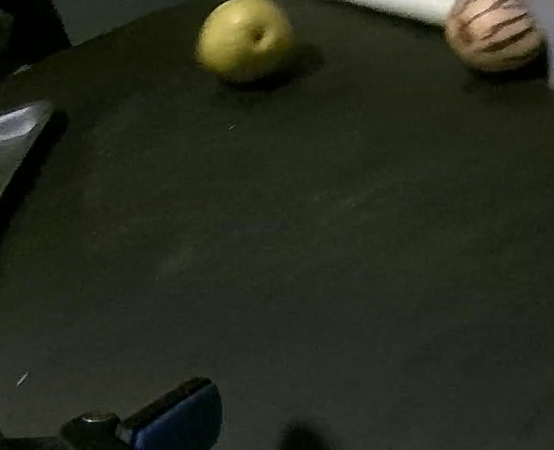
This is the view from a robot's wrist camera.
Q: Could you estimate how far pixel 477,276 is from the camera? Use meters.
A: approx. 0.203m
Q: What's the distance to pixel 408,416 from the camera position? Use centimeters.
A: approx. 17.2cm
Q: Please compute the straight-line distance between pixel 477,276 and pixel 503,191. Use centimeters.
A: approx. 4.8cm
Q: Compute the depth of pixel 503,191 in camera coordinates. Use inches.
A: approx. 9.0in
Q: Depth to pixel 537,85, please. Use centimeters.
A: approx. 27.7cm
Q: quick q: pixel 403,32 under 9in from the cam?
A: nope
